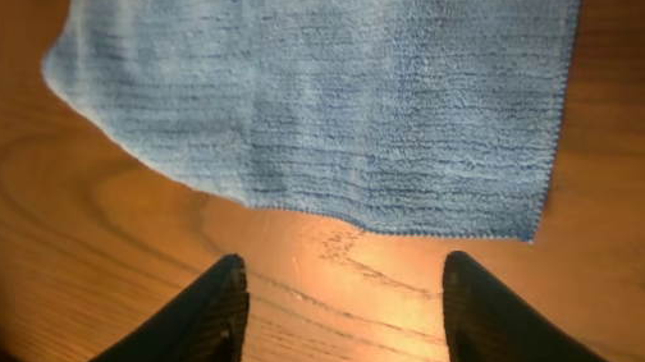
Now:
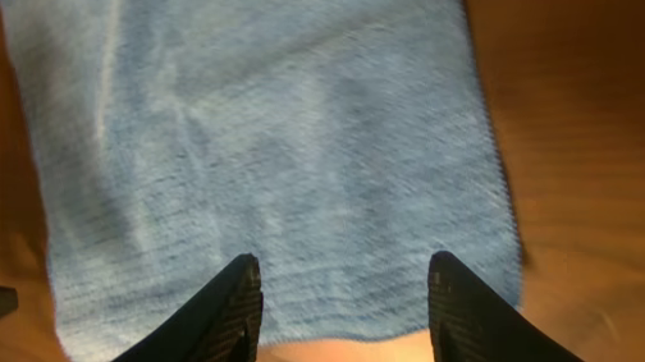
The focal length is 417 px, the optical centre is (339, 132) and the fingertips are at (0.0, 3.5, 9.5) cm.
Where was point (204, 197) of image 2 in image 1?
[247, 48]
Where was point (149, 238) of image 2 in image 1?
[175, 72]
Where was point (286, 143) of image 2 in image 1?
[349, 17]
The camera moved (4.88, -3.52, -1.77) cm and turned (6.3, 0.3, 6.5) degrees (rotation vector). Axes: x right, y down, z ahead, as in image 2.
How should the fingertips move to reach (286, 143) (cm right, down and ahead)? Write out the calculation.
Same point in image 1: (349, 17)
Lens distortion: small
With the camera's turn undone = (349, 17) rotated by (-6.3, -0.3, -6.5) degrees = (336, 65)
Shift in y = 65 - 143 = -78 px
Pixels from centre = 65 - 132 = -67 px
Depth = (focal length × move down - pixels from centre × move ahead) / shift = (417 × (-3.52) - (-67) × (-1.77)) / (-78) = (-1467.84 - 118.59) / (-78) = -1586.43 / (-78) = 20.3 cm
Right of the camera = (x - centre x) × depth / focal length = (286 - 339) × 20.3 / 417 = -2.6 cm
Down from the camera = (y - centre y) × depth / focal length = (143 - 132) × 20.3 / 417 = 0.5 cm
From the fingertips = (right, down, depth) - fingertips = (-2.6, 0.5, 20.3) - (0.0, 3.5, 9.5) = (-2.6, -3.0, 10.8) cm
If I closed now, would that point be between the fingertips? no
